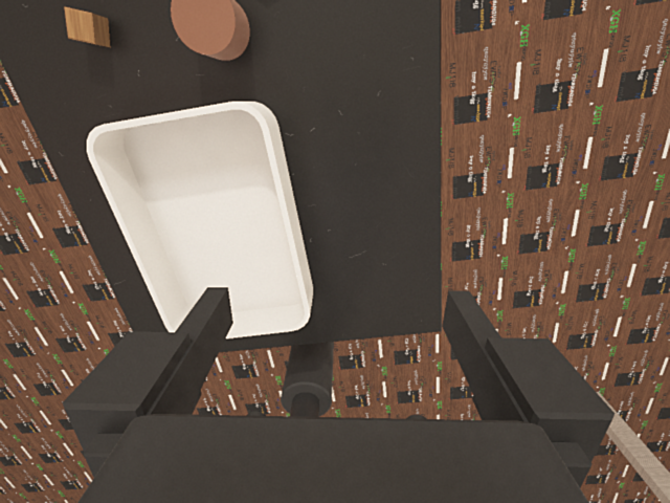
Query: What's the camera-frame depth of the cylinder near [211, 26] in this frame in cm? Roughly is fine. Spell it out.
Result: Thirty-one centimetres
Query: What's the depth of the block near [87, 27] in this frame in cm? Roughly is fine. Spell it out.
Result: Thirty-four centimetres
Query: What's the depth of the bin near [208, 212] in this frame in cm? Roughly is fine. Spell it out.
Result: Forty-five centimetres
